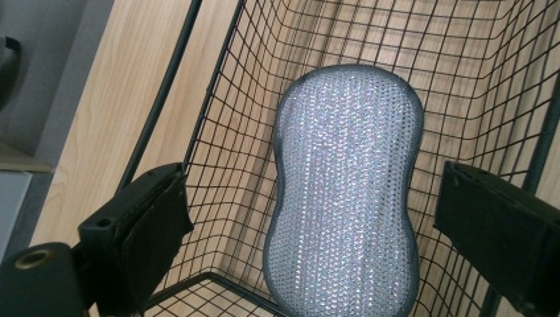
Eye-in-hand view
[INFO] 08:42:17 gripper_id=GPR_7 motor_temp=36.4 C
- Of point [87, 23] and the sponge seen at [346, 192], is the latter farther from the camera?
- nope
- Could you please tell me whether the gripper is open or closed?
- The gripper is open.
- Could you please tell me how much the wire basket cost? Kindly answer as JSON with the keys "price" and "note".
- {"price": null, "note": "I can't tell the price from the photo."}
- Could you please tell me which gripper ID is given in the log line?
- It is GPR_7.
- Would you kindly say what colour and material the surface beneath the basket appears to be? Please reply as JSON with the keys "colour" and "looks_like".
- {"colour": "light brown", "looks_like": "wood grain"}
